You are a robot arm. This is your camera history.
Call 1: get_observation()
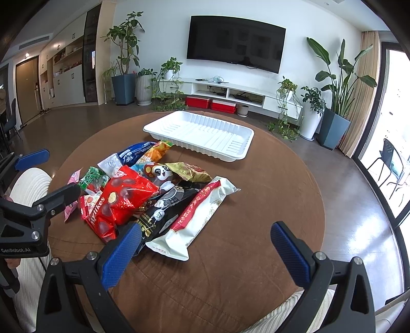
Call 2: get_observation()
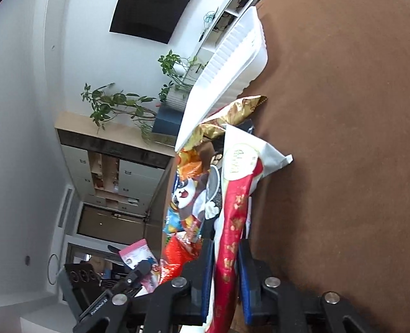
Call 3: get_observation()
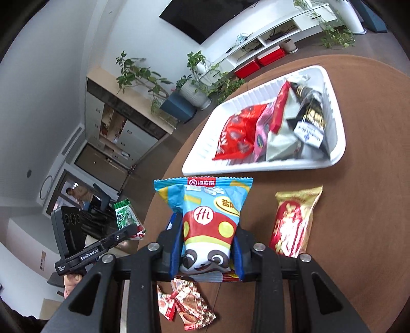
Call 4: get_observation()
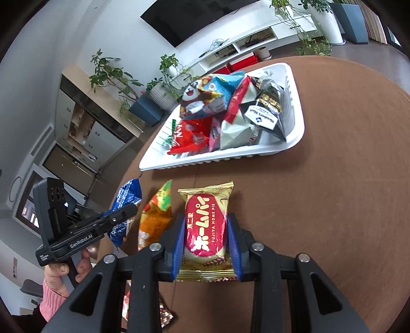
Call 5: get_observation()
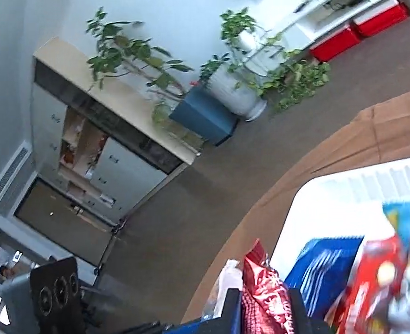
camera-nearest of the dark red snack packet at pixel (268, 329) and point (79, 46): The dark red snack packet at pixel (268, 329)
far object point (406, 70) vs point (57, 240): Point (57, 240)
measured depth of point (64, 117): 3.315 metres
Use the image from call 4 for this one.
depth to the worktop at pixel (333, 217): 0.079 metres
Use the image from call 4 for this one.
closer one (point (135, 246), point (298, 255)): Point (298, 255)
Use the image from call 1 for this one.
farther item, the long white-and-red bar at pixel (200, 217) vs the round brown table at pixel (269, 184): The round brown table
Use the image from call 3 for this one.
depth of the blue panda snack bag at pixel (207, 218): 0.096 metres
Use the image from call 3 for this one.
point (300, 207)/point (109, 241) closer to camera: Point (300, 207)
